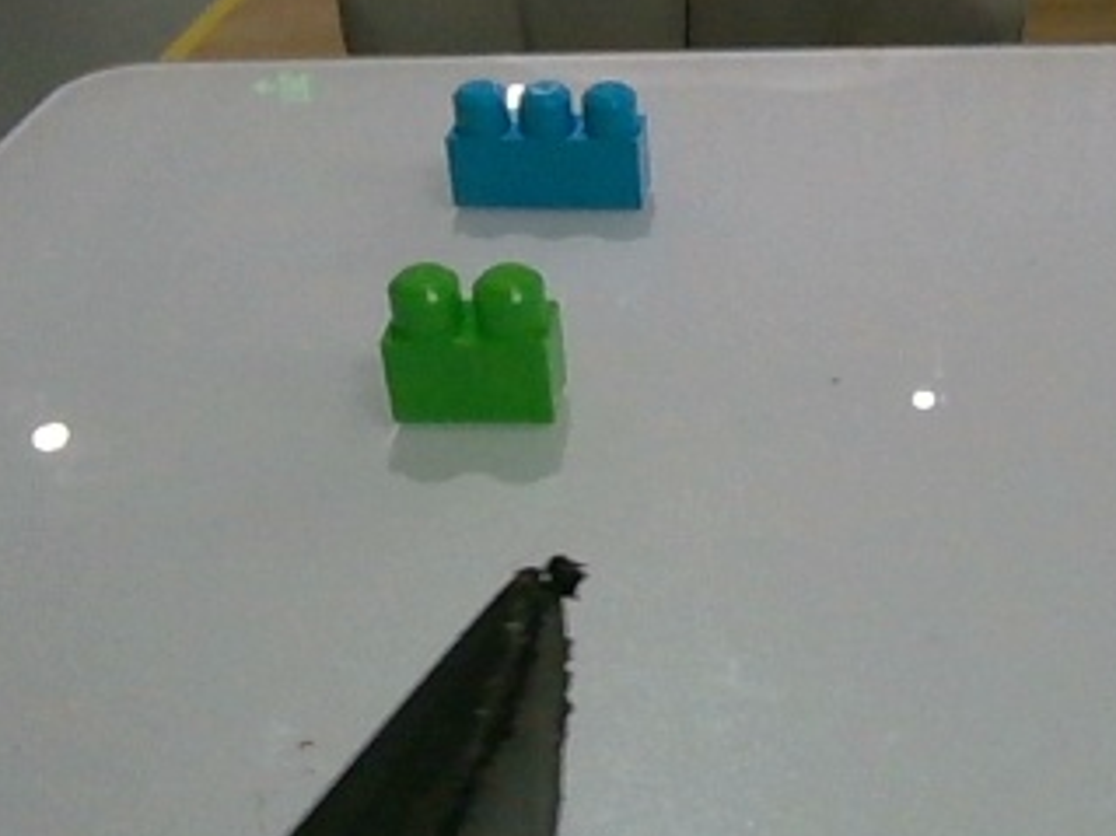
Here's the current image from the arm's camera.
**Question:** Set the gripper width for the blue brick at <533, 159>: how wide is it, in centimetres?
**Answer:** 6.4 cm

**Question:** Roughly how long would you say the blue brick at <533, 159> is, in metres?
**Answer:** 0.099 m

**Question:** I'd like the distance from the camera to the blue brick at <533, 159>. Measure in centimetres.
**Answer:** 69.7 cm

